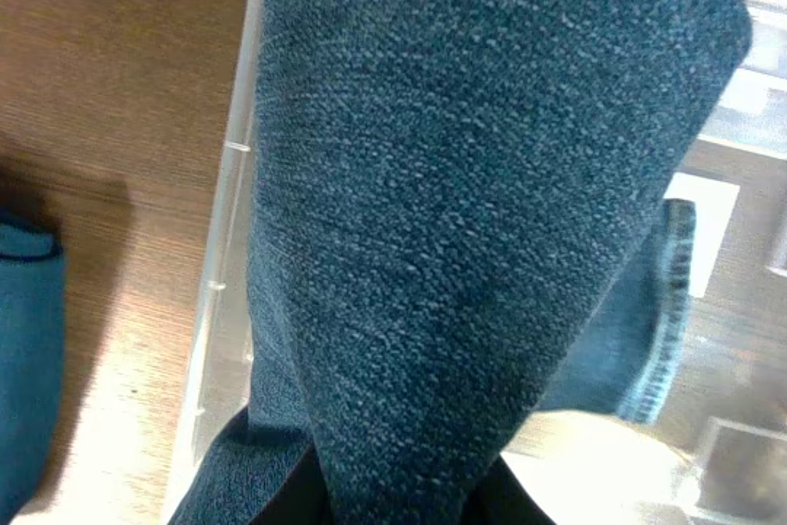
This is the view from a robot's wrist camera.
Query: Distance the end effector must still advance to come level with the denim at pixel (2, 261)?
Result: Estimated 16.3 cm.
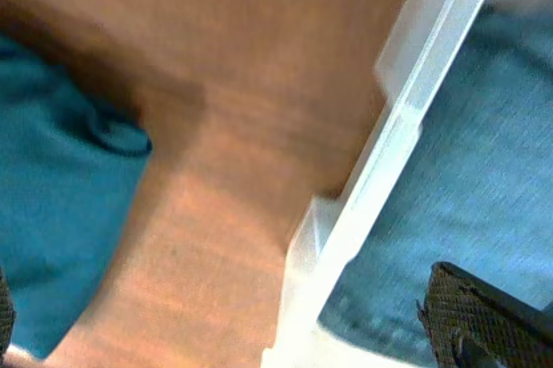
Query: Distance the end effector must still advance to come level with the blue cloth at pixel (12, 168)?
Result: Estimated 18.2 cm.
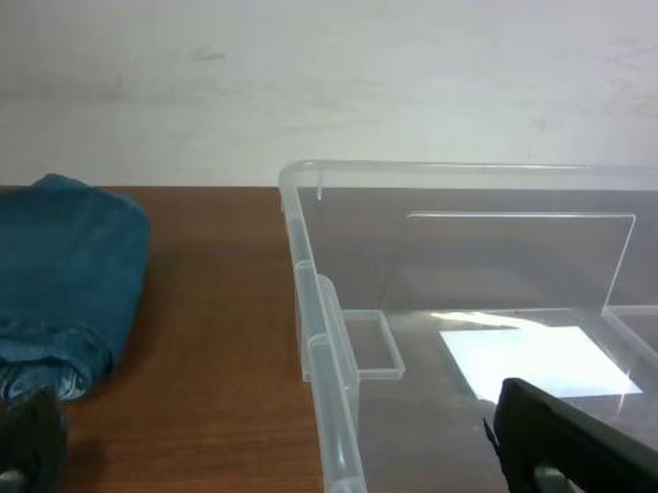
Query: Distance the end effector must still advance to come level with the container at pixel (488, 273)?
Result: Estimated 26.7 cm.
